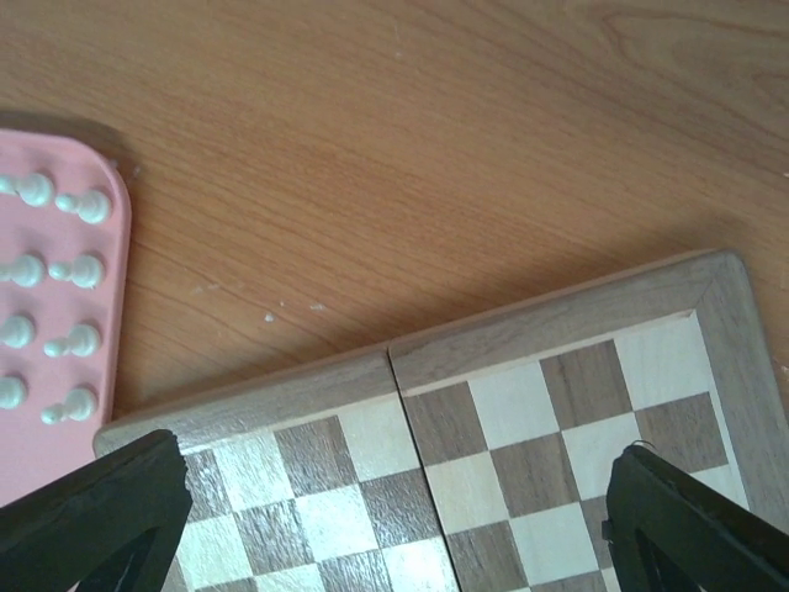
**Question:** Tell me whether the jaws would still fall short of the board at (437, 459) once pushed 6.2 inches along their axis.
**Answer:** no

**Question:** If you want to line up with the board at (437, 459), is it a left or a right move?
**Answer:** right

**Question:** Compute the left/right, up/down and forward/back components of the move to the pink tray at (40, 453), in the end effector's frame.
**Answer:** 7.3 inches left / 4.2 inches down / 4.4 inches forward

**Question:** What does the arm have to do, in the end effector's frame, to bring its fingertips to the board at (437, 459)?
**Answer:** 0.6 inches right / 3.0 inches down / 3.2 inches forward

